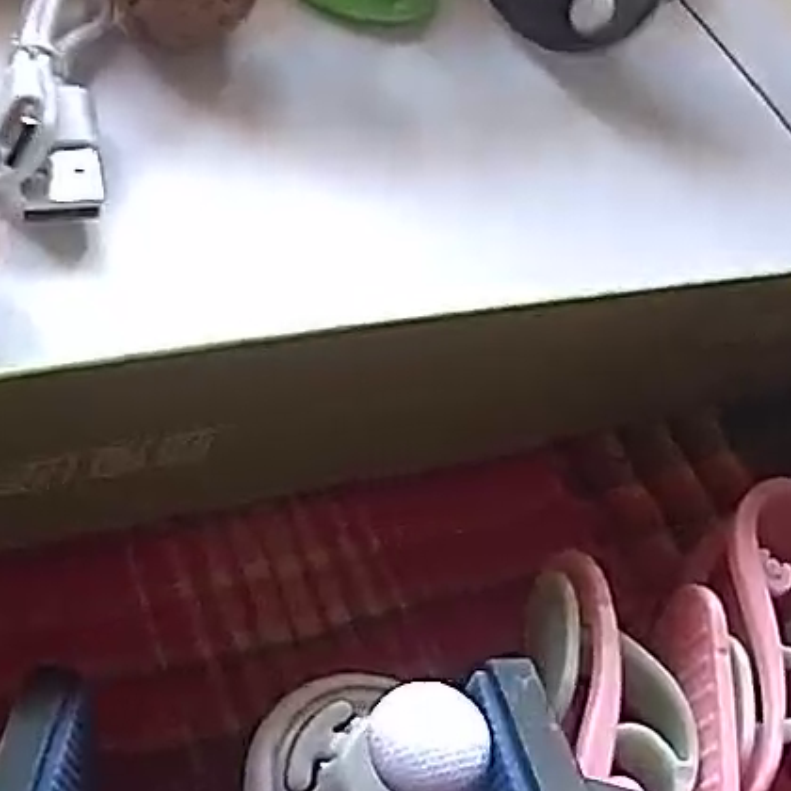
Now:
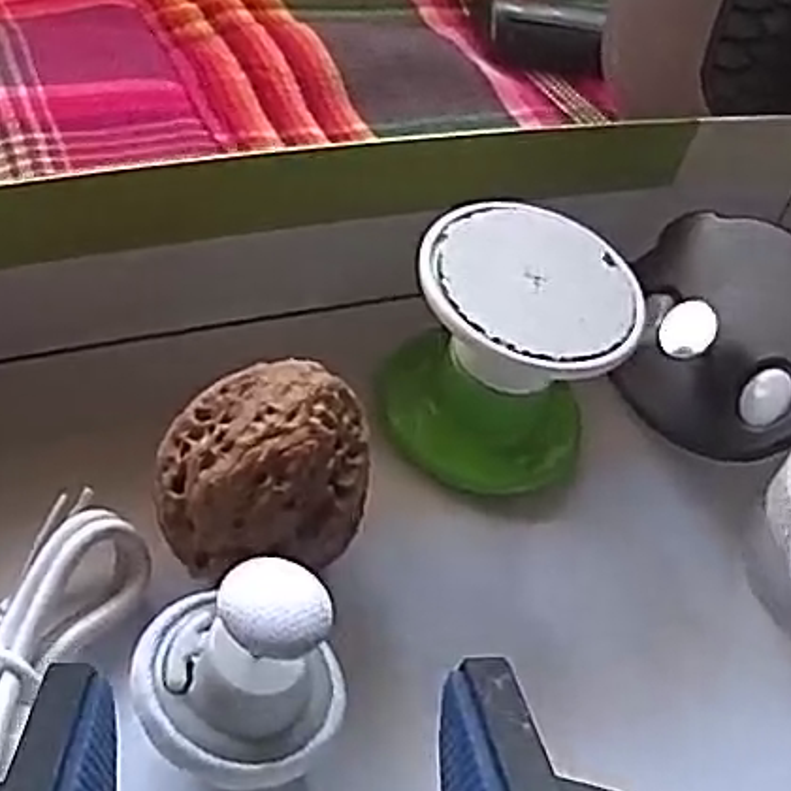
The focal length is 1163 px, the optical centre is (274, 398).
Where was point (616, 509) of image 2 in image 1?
[467, 51]
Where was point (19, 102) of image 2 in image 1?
out of view
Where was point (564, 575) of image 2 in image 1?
[417, 76]
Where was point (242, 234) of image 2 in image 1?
out of view
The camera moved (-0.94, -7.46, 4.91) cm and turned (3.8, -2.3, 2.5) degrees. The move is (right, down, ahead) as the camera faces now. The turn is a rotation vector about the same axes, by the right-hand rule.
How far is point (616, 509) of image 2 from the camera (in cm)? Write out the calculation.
In image 1: (467, 51)
Lens distortion: too large to triangulate
Depth by eye ≈ 17.6 cm
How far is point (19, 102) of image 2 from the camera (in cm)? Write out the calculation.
In image 1: out of view, so can't triangulate
Depth by eye ≈ 22.5 cm
